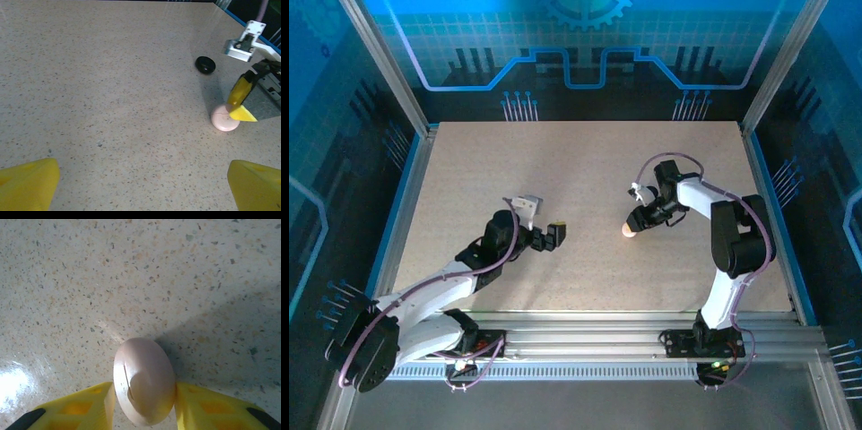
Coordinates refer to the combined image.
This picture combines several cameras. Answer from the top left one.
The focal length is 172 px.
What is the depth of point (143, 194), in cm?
21.8
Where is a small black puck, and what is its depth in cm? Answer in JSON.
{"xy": [205, 64], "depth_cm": 39.1}
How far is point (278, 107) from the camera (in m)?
0.241
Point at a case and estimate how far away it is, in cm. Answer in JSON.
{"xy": [223, 121], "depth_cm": 30.3}
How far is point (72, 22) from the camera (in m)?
0.402
